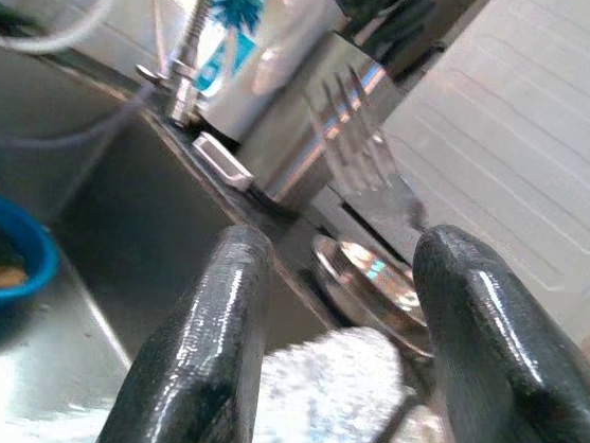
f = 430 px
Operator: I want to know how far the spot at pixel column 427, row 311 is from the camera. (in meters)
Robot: ~0.096m
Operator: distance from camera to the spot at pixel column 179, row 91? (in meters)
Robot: ~0.400m
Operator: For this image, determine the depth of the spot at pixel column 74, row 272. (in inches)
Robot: ~21.8in
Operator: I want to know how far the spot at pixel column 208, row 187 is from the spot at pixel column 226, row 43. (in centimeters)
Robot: ~22.6cm
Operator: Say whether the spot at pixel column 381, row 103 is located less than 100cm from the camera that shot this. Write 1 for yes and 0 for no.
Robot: 1
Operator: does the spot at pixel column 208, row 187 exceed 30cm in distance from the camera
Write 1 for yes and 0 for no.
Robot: 1
